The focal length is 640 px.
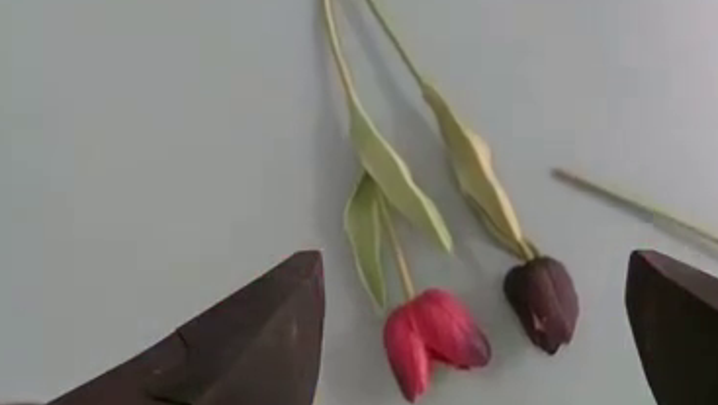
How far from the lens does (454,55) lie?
0.36 m

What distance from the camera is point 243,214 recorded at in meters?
0.35

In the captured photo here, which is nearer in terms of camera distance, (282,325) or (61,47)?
(282,325)

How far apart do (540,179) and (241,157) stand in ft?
0.54

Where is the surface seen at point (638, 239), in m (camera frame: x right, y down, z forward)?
(0.156, 0.021, 0.340)

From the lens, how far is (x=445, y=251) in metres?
0.31

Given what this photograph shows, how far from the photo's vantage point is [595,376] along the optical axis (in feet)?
1.07

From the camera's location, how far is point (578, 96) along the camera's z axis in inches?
14.01

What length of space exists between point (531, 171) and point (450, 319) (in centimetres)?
10.0

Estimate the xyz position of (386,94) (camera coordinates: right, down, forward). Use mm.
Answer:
(16, -61, 358)

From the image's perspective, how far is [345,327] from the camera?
334mm

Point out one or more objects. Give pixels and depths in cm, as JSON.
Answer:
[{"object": "red flower", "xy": [429, 343], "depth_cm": 30.5}]

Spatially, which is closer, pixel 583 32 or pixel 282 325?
pixel 282 325

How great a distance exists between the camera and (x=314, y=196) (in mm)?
347

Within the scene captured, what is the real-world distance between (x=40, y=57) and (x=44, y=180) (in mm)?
70

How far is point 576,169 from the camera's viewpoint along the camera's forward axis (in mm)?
348

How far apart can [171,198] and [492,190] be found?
16.9cm
